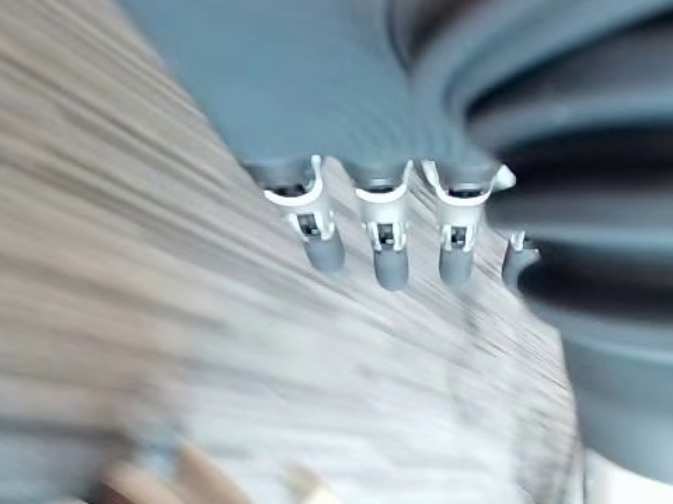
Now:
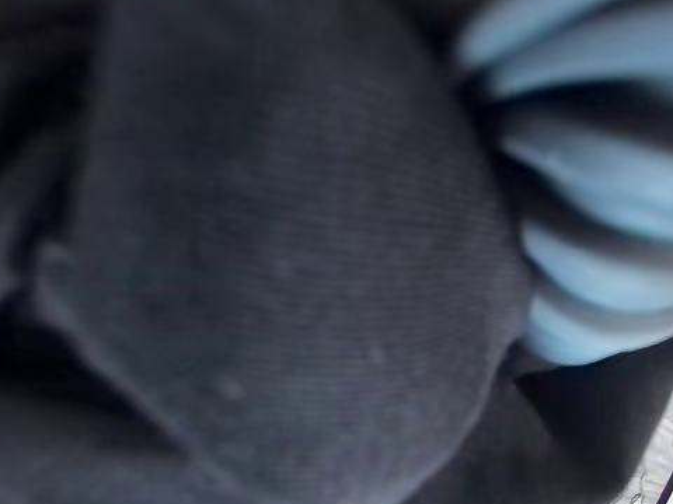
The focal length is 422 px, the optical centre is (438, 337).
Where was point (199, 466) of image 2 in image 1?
out of view
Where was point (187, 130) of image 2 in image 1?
out of view
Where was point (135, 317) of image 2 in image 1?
out of view
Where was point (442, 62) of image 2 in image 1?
moved
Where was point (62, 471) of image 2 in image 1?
out of view
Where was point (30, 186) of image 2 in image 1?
out of view
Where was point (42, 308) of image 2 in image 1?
out of view
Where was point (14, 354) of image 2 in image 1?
out of view
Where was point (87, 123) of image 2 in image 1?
out of view
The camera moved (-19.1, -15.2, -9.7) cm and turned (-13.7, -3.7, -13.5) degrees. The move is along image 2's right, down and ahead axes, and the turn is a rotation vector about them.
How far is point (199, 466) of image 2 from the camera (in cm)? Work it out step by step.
Same point in image 1: out of view, so can't triangulate
Estimated depth ≈ 5.2 cm
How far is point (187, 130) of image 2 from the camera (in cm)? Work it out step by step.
Same point in image 1: out of view, so can't triangulate
Estimated depth ≈ 4.7 cm
